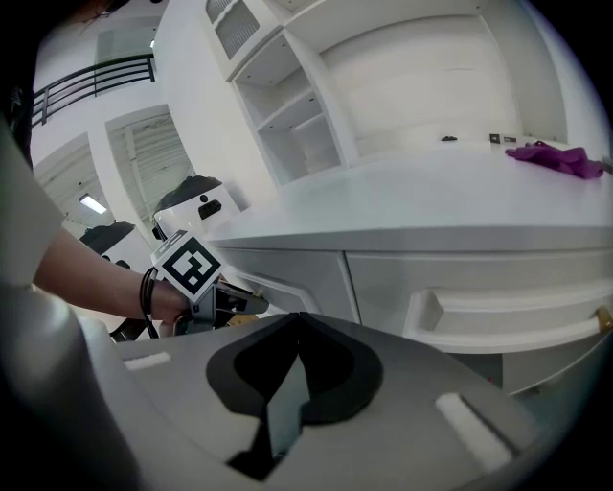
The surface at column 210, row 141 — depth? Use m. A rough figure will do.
0.89m.
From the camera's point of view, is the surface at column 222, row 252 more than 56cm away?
No.
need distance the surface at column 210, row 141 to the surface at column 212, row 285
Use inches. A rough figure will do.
52in.
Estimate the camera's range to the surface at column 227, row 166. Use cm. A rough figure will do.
96cm.
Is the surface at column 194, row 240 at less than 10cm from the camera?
No.
